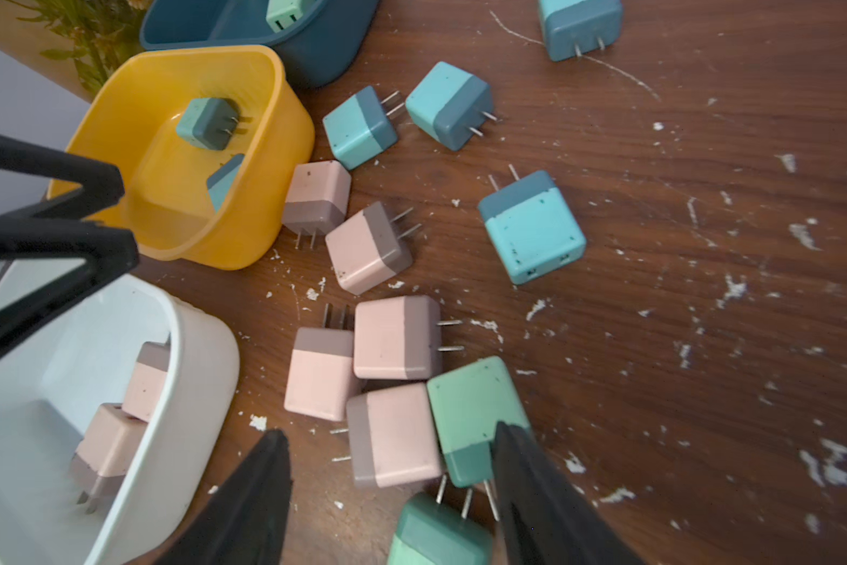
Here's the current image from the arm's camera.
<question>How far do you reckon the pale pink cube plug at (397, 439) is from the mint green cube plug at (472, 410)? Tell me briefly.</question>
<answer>Close to 41 mm.</answer>
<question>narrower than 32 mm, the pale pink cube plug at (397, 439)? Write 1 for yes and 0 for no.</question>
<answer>0</answer>
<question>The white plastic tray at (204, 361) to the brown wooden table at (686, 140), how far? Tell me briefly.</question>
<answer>Roughly 317 mm in a straight line.</answer>
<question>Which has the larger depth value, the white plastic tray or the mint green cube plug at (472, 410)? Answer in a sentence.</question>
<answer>The farther one is the white plastic tray.</answer>
